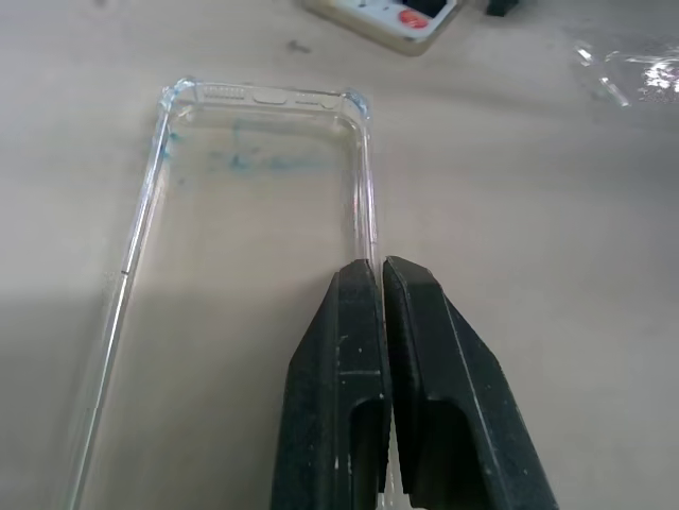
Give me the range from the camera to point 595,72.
16.1 cm

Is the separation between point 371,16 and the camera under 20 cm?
yes

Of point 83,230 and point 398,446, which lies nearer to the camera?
point 398,446

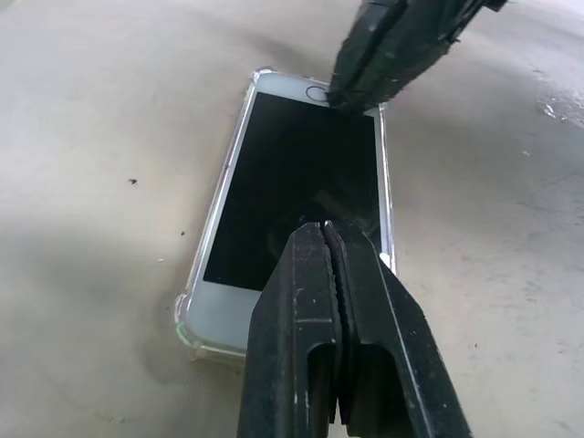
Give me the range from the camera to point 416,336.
5.8 cm

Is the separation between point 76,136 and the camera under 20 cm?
yes

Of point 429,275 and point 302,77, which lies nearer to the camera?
point 429,275

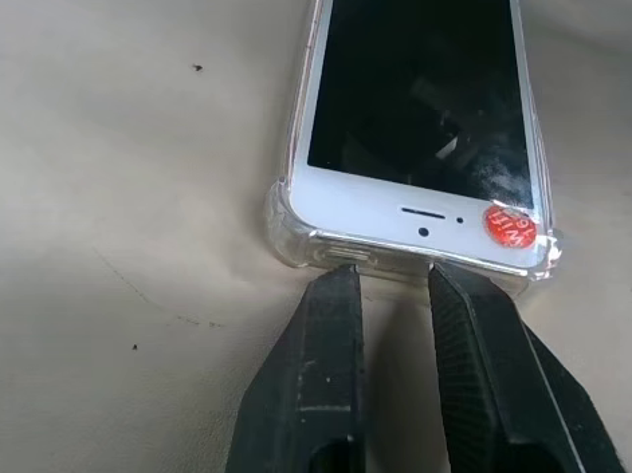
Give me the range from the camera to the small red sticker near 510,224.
10.5 cm

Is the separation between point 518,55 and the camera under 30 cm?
yes

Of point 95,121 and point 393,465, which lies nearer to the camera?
point 393,465

